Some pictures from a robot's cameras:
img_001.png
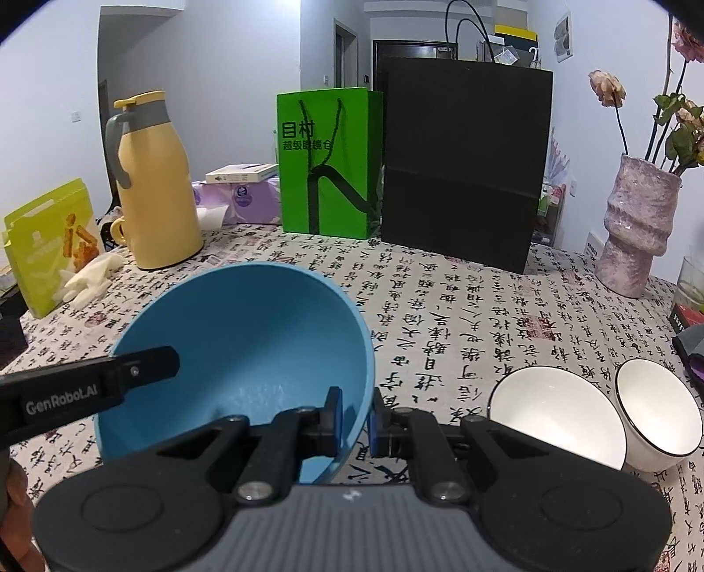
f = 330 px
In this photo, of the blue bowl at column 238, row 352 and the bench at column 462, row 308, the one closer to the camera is the blue bowl.
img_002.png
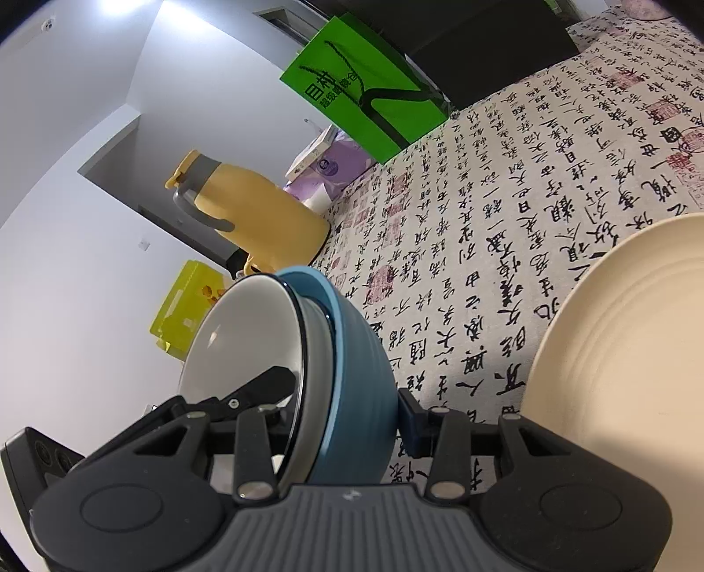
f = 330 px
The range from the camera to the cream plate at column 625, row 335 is 14 centimetres.
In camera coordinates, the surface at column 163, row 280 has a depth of 253 centimetres.
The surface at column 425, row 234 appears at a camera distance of 38 centimetres.
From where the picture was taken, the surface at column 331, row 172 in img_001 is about 54 centimetres away.
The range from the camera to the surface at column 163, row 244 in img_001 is 50 centimetres.
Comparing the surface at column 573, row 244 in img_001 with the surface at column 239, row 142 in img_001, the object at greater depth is the surface at column 239, row 142 in img_001.
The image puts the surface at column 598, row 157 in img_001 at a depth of 114 centimetres.
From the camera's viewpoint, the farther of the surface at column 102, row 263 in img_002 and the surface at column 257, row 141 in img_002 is the surface at column 257, row 141 in img_002.
